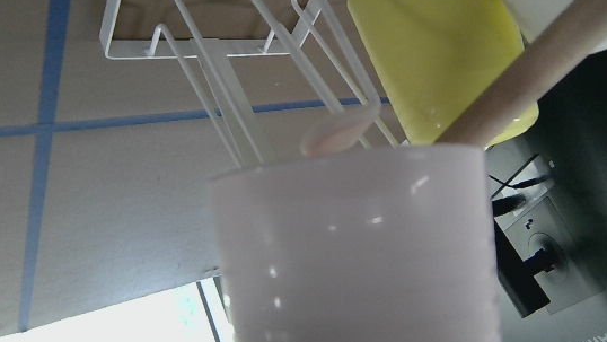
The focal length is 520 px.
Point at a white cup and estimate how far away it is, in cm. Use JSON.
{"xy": [359, 253], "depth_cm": 9.0}
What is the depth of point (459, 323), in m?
0.097
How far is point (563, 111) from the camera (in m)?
0.600
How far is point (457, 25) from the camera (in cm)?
20.8
